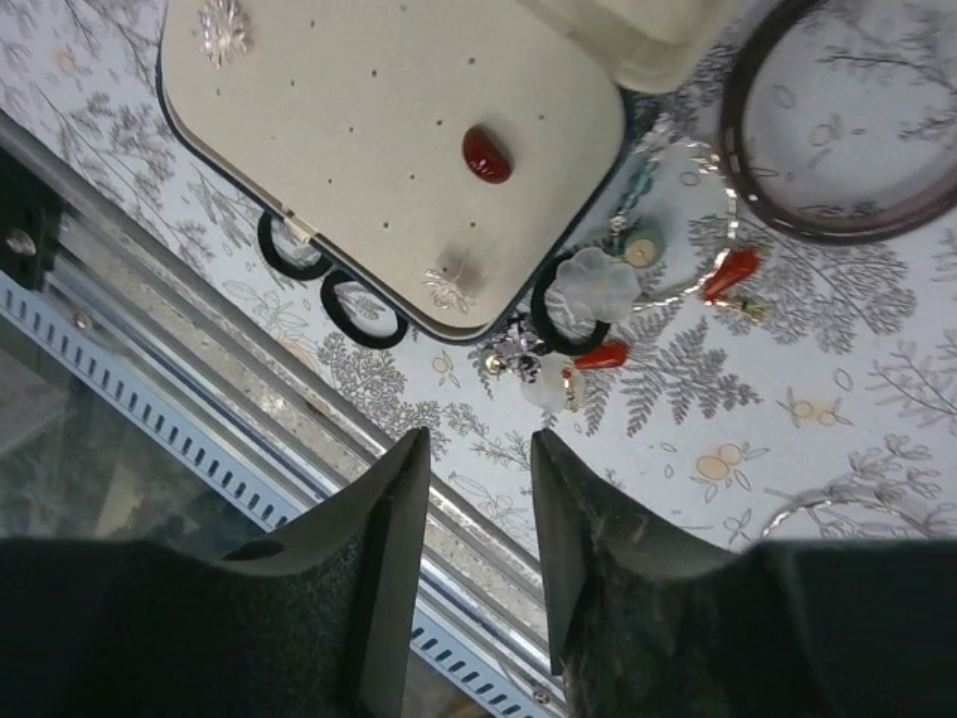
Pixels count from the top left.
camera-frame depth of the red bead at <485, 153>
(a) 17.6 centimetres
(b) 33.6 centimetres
(a) 17.6 centimetres
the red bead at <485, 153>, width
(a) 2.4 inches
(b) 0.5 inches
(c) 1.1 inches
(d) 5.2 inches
(b) 0.5 inches
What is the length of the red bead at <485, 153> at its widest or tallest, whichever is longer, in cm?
1.9 centimetres
